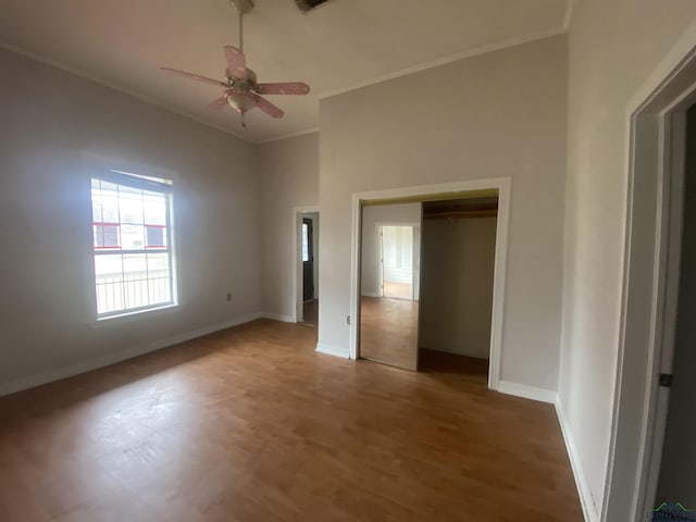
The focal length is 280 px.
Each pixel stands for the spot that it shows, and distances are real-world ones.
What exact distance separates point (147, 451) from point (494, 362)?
115 inches

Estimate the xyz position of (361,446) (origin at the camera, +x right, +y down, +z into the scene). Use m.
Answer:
(0.10, 1.31, 1.98)

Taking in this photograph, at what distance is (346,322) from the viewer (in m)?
3.52

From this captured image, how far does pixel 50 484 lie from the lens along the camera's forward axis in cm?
165

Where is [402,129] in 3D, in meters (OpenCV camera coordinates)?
(0.59, -1.42, 3.04)

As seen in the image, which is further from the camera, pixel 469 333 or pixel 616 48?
pixel 469 333

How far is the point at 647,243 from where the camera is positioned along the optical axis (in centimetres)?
110

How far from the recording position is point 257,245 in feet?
17.2

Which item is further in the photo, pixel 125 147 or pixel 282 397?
pixel 125 147

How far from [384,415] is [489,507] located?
0.94m

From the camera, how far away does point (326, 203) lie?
3.56 metres

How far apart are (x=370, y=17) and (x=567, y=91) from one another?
68.4 inches

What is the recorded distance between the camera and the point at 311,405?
249 centimetres

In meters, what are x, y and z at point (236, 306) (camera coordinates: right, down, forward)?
(-1.94, 0.79, 4.91)

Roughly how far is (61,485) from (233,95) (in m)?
2.75

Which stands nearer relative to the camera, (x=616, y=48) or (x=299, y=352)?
(x=616, y=48)

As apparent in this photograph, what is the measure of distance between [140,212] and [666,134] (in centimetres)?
467

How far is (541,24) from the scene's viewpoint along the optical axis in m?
2.31

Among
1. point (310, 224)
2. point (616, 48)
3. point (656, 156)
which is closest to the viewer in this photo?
point (656, 156)

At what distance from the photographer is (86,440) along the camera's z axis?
2025 millimetres

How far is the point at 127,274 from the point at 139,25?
2670mm

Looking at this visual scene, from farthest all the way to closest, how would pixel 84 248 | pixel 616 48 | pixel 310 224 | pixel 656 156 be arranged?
pixel 310 224, pixel 84 248, pixel 616 48, pixel 656 156

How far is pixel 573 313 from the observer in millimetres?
2111
